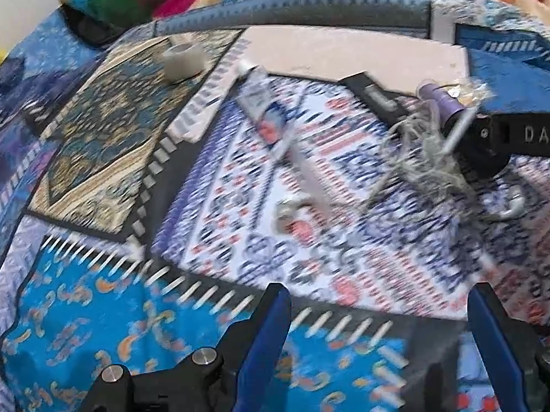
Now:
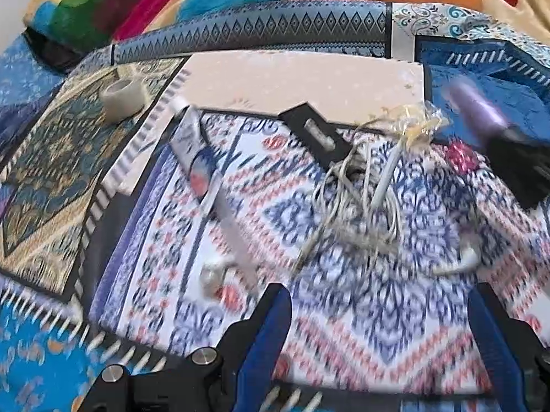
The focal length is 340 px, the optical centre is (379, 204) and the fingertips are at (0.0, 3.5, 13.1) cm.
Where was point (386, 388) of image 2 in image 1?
[448, 317]
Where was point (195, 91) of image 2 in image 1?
[257, 57]
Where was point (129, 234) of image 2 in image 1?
[196, 177]
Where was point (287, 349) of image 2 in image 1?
[356, 279]
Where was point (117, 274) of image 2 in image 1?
[183, 213]
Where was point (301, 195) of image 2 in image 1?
[366, 147]
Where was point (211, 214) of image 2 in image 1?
[283, 160]
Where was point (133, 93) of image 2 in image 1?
[196, 54]
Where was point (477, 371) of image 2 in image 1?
[526, 306]
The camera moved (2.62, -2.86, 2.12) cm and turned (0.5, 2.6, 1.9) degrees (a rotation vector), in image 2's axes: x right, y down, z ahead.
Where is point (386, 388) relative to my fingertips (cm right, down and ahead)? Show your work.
Match in image 1: (448, 317)
Lens distortion: too large to triangulate
Depth by eye ~ 14.1 cm
Right of the camera ~ 0.3 cm
Down from the camera ~ 8.6 cm
From the fingertips = (right, down, depth) - fingertips = (0.3, 8.6, 14.1) - (0.0, 3.5, 13.1) = (0.3, 5.1, 1.0) cm
Between the fingers? no
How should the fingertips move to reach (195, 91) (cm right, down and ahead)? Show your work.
Match in image 1: (257, 57)
Lens distortion: too large to triangulate
Depth by eye ~ 22.8 cm
Right of the camera ~ -14.5 cm
Down from the camera ~ -8.9 cm
From the fingertips = (right, down, depth) - fingertips = (-14.5, -8.9, 22.8) - (0.0, 3.5, 13.1) = (-14.5, -12.4, 9.7) cm
Between the fingers? no
